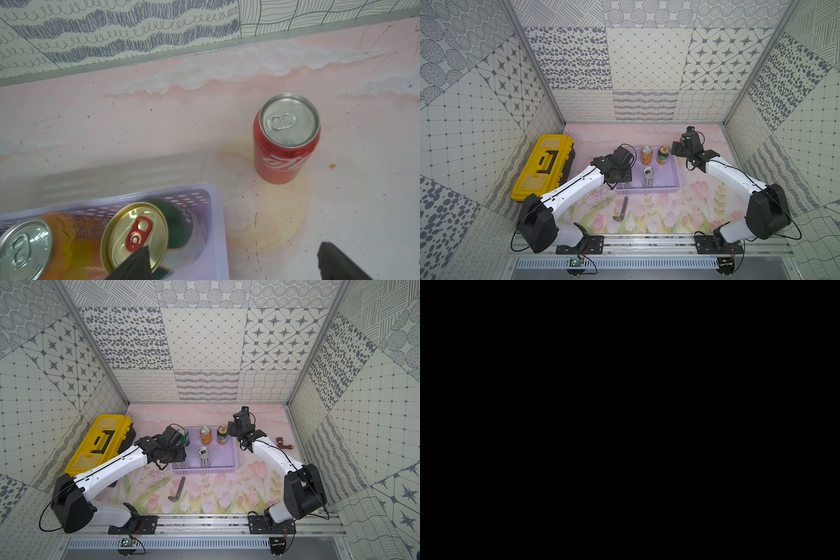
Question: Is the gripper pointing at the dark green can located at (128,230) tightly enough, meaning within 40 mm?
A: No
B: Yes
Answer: A

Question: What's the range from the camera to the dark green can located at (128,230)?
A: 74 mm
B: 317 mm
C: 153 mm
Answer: C

